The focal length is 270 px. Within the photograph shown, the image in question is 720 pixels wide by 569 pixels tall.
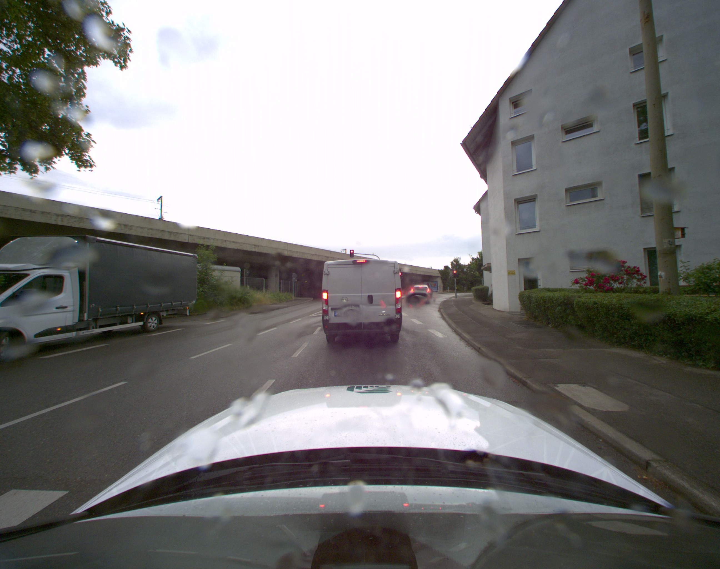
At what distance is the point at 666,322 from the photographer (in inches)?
178

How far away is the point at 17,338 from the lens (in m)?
6.65

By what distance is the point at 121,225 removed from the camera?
74.5 ft

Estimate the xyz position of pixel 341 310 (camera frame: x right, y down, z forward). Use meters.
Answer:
(-0.59, 0.68, 6.79)

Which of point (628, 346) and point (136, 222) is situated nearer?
point (628, 346)

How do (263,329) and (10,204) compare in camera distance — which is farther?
(10,204)

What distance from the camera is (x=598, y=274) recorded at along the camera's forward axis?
24.3 ft

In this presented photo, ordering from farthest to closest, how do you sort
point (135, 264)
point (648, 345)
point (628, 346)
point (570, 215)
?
1. point (570, 215)
2. point (135, 264)
3. point (628, 346)
4. point (648, 345)

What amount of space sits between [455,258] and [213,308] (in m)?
72.8

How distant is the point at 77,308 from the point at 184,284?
14.3 feet

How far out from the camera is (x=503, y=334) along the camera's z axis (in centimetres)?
753

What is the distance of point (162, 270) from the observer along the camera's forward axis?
1078 cm

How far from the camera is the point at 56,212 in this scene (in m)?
19.9

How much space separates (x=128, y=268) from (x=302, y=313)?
8.58 m

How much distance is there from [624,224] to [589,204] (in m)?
1.38

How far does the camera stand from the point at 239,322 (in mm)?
12760

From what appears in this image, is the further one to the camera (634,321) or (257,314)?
(257,314)

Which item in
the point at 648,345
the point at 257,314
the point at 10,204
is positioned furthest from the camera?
the point at 10,204

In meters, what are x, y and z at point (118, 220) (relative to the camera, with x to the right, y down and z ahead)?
(-20.61, -5.13, 22.53)

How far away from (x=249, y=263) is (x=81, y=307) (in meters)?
28.7

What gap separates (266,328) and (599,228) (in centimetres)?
1363

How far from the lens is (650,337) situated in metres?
4.94

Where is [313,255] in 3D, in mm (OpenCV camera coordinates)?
(-7341, -3865, 38626)
